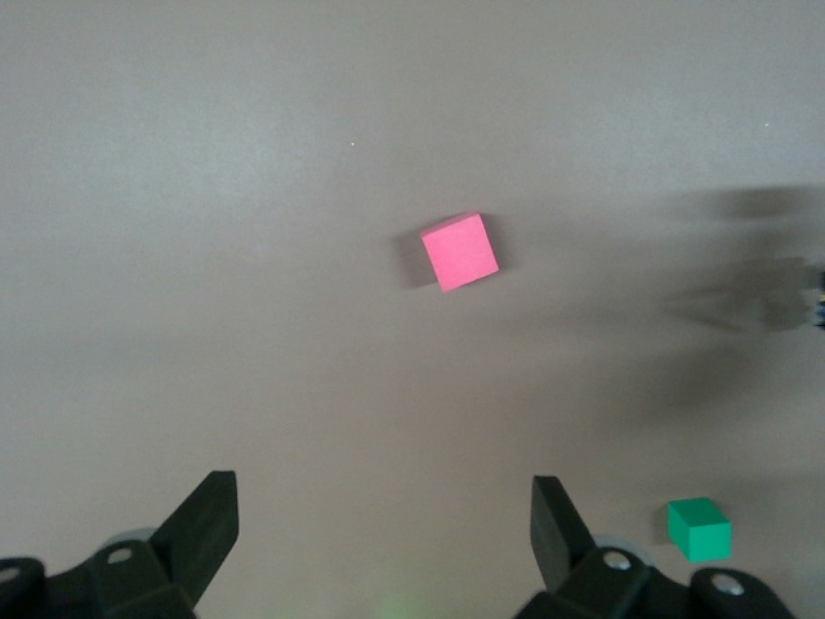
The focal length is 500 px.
Operator: Quick one: lateral offset from the jaws to the red cube located at x=460, y=252 (mm)? Tell me briefly.
Robot: About 53 millimeters right.
Operator: Does pointing the jaws straight at the red cube located at x=460, y=252 require an upward or a downward shift in the gripper camera image? Tell me briefly.
Robot: Up, in the camera frame.
Operator: how much further forward from fingertips to the red cube located at x=460, y=252
I need it in mm. Tell me briefly.
Robot: Close to 336 millimeters.
